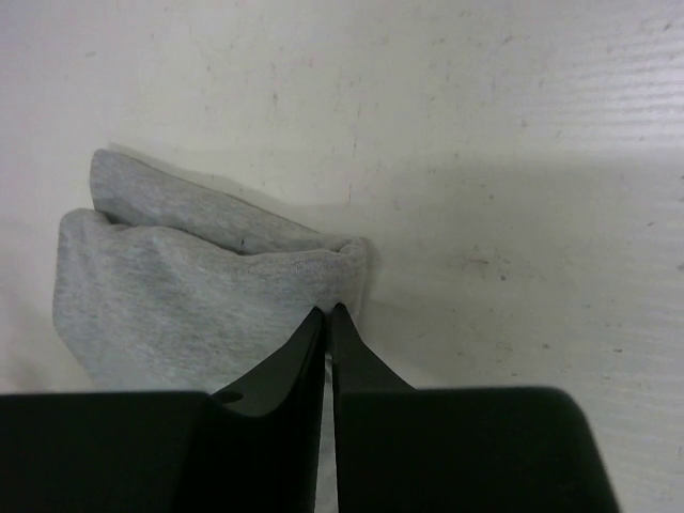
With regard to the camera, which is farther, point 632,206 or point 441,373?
point 441,373

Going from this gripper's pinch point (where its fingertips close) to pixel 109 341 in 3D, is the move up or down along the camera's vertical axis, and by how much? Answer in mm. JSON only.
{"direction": "down", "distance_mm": 26}

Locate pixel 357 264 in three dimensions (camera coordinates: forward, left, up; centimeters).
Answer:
(15.3, -0.5, -0.2)

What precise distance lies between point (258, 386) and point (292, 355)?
0.74 inches

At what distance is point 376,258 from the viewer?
0.513 feet

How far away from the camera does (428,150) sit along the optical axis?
139 mm

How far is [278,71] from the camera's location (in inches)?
6.52

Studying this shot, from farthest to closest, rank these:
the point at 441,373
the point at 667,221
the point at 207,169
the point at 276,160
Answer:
the point at 207,169
the point at 276,160
the point at 441,373
the point at 667,221

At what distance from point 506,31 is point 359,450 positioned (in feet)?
0.42

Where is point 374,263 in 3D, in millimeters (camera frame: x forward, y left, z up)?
(157, -11, -1)

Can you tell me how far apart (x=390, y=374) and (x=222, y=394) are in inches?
1.30

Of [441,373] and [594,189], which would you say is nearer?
[594,189]

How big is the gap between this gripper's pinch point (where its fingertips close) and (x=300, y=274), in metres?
0.02

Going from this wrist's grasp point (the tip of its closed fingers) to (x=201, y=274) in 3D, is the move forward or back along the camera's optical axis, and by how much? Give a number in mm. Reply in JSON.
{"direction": "forward", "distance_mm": 34}

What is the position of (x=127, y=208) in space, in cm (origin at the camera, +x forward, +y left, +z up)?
(22.0, 11.4, 2.7)

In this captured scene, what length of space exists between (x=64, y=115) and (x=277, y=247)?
0.19 metres

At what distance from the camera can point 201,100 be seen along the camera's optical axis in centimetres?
19.2

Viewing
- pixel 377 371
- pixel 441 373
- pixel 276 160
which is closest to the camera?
pixel 377 371

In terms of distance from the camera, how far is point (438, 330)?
0.486 ft

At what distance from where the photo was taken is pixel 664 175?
10.6 cm

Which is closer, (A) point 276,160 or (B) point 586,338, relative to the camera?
(B) point 586,338

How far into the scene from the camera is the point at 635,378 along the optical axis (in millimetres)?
118

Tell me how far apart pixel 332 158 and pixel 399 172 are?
1.10 inches

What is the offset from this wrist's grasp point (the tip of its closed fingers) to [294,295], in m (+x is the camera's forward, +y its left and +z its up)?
(0.011, 0.014, 0.006)

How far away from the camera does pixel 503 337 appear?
0.446 ft

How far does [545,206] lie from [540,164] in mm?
13

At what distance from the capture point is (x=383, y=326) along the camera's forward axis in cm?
16.0
